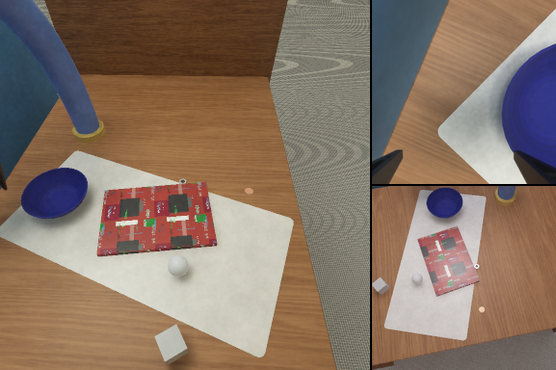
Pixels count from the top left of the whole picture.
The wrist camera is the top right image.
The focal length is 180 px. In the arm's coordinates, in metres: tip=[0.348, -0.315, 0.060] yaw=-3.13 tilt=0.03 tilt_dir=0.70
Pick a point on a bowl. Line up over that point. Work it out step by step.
Bowl: at (547, 107)
Going straight down, the gripper lands at: (460, 118)
Gap right in the picture ≈ 0.105 m
Gap up in the picture ≈ 0.016 m
Picture right, in the arm's axes = (cos(yaw), sin(yaw)) = (cos(-3.13), sin(-3.13)) = (-1.000, -0.012)
Picture up, in the arm's axes = (-sin(yaw), cos(yaw)) = (0.012, -1.000)
Move = gap right × picture right + gap up × picture up = 0.105 × (-1.000, -0.012) + 0.016 × (0.012, -1.000) = (-0.105, -0.017) m
Target = tip + move = (0.348, -0.315) + (-0.105, -0.017) = (0.243, -0.332) m
Length of the move = √((-0.105)² + (-0.017)²) = 0.106 m
Lined up before moving (within 0.02 m)? 0.106 ≥ 0.02, so no
